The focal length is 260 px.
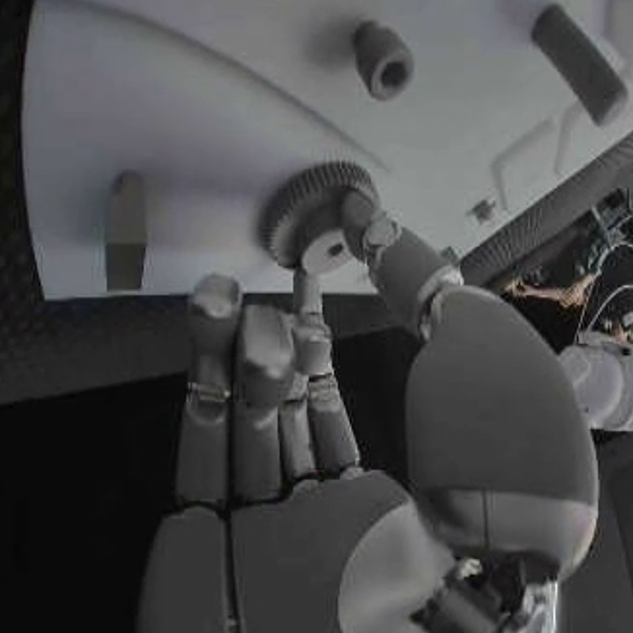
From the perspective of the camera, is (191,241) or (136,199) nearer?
(136,199)

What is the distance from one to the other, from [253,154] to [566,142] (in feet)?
0.790

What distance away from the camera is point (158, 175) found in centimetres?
8.1

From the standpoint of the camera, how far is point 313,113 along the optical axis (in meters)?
0.086

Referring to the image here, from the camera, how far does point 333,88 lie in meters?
0.067

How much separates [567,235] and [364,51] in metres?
1.541

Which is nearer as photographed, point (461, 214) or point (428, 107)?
point (428, 107)

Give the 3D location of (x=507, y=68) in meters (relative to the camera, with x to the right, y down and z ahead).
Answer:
(0.081, -0.093, 0.077)

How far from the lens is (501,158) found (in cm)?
13.8

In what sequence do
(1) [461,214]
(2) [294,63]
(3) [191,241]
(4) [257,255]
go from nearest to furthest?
1. (2) [294,63]
2. (3) [191,241]
3. (4) [257,255]
4. (1) [461,214]

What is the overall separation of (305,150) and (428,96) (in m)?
0.053

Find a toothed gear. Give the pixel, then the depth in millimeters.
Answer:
[309, 208], 120 millimeters

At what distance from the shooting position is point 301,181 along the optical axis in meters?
0.111

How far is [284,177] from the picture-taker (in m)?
0.108

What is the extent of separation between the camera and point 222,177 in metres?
0.095

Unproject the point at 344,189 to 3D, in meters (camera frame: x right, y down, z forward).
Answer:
(0.012, -0.048, 0.118)

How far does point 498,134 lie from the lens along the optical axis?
0.390ft

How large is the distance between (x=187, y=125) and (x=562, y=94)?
19.9cm
